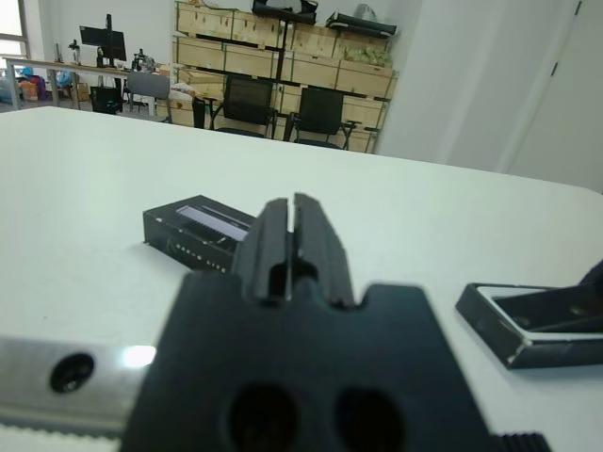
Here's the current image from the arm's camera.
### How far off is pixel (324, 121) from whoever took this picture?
2.32 m

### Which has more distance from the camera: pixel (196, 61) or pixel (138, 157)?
Pixel (196, 61)

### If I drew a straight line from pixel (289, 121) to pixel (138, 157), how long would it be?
2.10 m

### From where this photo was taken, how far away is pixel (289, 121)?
2.33 m

